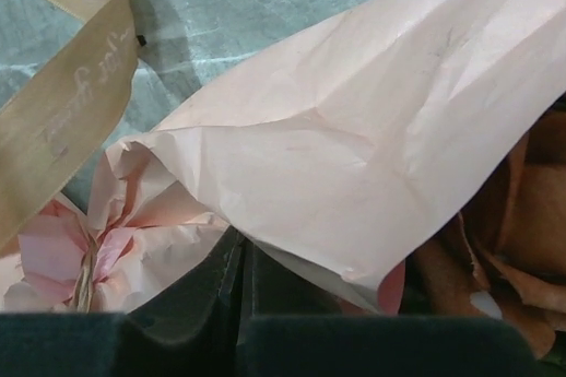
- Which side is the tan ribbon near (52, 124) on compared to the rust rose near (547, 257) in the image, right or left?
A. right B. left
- B.
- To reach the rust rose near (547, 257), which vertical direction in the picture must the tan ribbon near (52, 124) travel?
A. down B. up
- A.
